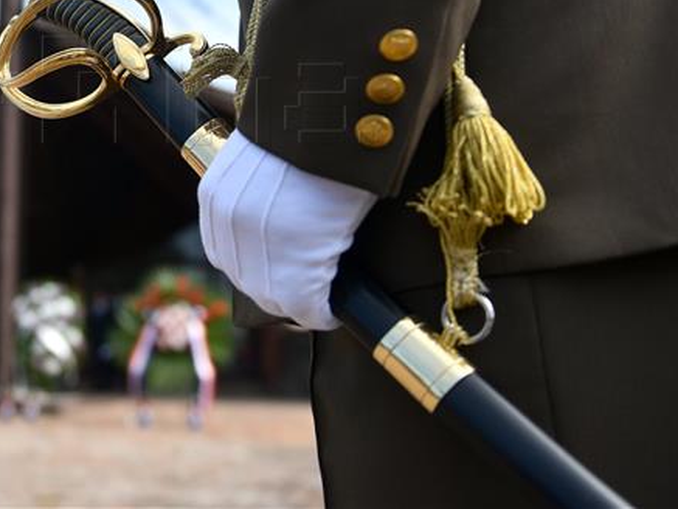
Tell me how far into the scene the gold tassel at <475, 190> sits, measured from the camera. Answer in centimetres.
105.4
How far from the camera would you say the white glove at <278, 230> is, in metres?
1.050
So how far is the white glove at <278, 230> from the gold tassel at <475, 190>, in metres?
0.119
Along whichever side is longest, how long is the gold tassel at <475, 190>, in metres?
0.171
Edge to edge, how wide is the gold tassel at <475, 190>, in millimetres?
72
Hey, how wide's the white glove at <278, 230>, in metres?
0.090
